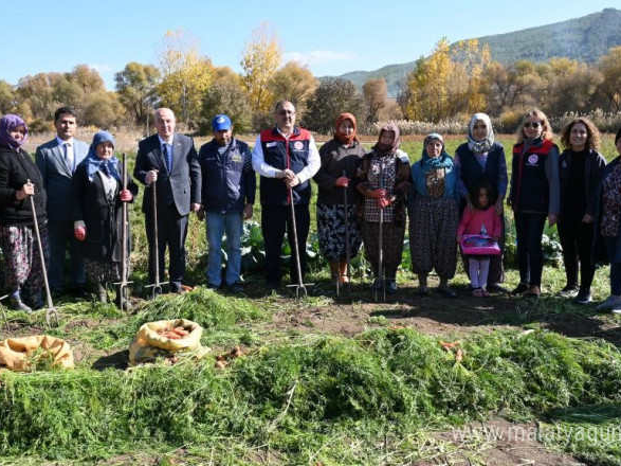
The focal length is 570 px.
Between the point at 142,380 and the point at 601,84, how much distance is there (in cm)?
5751

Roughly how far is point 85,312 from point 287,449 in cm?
294

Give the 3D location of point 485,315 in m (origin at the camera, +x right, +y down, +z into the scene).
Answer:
(1.72, 0.81, 5.76)

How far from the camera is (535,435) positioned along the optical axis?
11.7ft

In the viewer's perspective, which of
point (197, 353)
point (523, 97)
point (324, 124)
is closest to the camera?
point (197, 353)

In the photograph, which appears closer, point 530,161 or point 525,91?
point 530,161

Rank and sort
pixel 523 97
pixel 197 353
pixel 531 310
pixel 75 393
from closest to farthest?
pixel 75 393 < pixel 197 353 < pixel 531 310 < pixel 523 97

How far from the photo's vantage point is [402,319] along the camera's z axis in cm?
551

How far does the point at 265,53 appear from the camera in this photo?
50647 mm

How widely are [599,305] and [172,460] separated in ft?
15.7

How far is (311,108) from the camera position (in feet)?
132

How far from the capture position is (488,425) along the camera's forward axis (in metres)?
3.69

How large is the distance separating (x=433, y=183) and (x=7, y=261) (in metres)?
4.33

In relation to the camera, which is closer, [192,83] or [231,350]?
[231,350]

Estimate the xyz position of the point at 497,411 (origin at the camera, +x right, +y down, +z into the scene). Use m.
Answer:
(1.23, 1.18, 3.85)

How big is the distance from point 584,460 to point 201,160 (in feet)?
14.3

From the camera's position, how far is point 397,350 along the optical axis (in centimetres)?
419

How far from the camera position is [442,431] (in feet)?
11.8

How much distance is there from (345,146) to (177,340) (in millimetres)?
3088

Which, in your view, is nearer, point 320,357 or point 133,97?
point 320,357

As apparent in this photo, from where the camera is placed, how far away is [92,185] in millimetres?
5392

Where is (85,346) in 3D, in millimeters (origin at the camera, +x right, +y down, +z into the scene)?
(-1867, 942, 4581)

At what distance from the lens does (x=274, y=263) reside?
6.48 m
